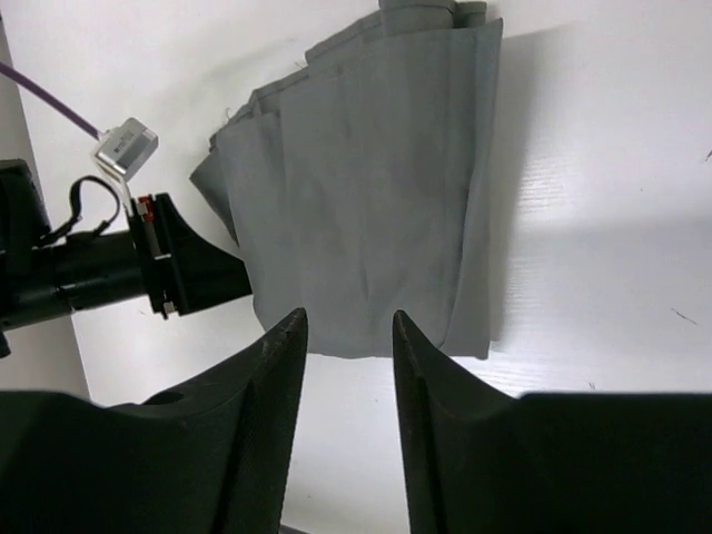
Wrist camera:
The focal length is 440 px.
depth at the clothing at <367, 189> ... 296 mm
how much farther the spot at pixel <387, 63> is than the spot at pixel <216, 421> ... 202 mm
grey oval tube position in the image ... no grey oval tube in this image
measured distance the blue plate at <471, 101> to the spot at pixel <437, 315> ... not in the image
